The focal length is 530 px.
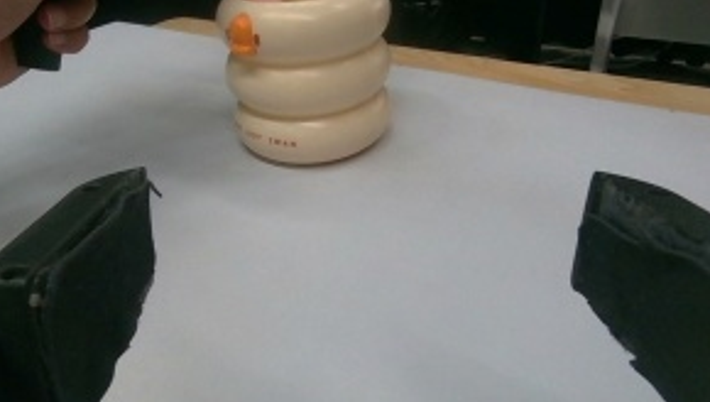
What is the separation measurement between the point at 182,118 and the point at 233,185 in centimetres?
11.1

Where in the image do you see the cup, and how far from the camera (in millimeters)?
(312, 72), 288 millimeters

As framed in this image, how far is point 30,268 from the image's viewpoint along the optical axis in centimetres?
6.0

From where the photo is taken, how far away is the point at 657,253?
7.7 centimetres

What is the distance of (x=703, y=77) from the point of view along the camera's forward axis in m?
1.80

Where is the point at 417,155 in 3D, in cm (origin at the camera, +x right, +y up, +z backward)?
(3.8, 2.8, -33.2)

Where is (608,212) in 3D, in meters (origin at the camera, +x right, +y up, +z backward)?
(0.039, -0.002, -0.086)

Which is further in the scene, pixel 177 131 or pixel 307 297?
pixel 177 131

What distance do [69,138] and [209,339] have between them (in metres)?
0.24

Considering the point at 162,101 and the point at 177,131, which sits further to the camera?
the point at 162,101

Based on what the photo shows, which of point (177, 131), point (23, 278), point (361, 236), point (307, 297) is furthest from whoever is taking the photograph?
point (177, 131)

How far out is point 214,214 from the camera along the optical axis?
0.29 metres

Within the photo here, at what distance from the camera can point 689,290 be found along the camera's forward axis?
0.235ft

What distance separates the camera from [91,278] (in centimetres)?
6.9

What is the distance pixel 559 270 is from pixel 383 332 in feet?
0.28

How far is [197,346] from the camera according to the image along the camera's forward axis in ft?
0.71

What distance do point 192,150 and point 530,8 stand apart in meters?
1.57

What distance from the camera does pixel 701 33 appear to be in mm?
1454
